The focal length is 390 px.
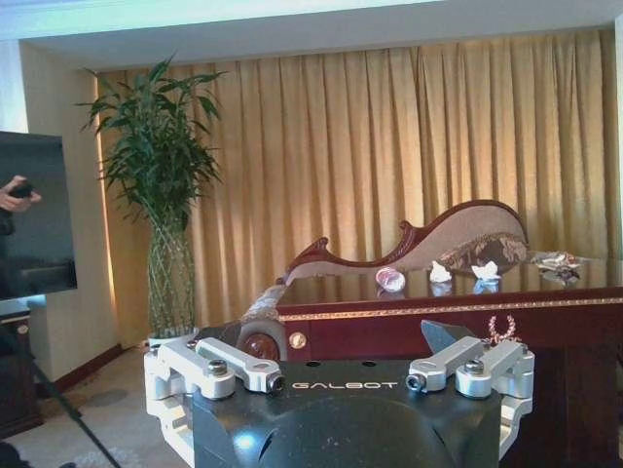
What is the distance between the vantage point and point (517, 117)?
10.169 ft

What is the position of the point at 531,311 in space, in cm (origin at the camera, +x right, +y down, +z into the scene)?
(57.5, 19.1, 100.3)

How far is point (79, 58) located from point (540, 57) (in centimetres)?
353.5

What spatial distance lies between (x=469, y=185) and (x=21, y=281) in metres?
3.181

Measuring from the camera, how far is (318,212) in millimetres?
3156

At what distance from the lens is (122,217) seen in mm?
3162

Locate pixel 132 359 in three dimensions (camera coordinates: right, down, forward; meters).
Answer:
(-1.463, 0.975, 3.081)

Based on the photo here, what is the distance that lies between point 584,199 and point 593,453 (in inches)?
91.94

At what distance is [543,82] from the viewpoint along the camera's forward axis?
307.4cm

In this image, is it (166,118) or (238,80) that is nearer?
(166,118)

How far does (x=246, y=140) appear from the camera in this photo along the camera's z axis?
315.1 centimetres

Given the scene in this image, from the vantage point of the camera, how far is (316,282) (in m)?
1.354

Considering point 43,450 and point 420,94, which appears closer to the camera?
point 43,450

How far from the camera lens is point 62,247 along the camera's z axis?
2341 mm

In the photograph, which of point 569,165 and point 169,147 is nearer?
point 169,147

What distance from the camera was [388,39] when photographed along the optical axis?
9.380 ft

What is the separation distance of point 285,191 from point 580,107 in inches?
98.00

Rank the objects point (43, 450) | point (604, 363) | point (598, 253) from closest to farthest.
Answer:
point (604, 363) < point (43, 450) < point (598, 253)

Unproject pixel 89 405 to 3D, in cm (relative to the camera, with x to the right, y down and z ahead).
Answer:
(-138.0, 102.1, 233.2)

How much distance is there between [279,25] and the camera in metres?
2.461

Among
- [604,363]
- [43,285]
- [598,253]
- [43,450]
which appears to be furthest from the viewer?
[598,253]

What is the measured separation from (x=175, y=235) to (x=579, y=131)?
3.242 metres

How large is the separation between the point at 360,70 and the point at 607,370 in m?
2.598
